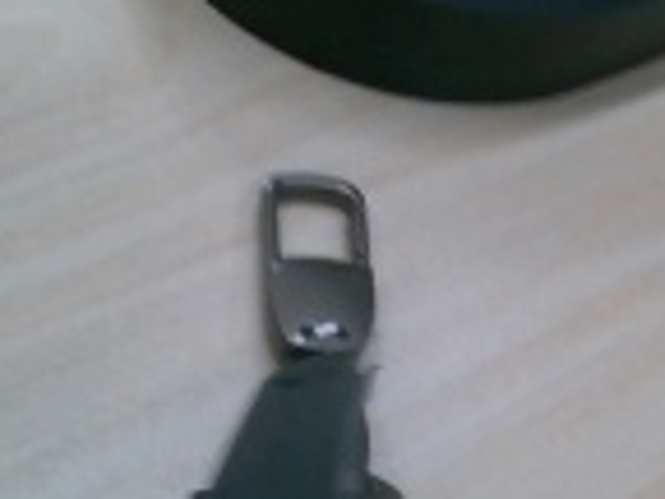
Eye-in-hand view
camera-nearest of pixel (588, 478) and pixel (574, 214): pixel (588, 478)
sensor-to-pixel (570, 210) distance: 8.8 inches
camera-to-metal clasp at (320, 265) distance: 7.7 inches
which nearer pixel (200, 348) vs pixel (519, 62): pixel (200, 348)
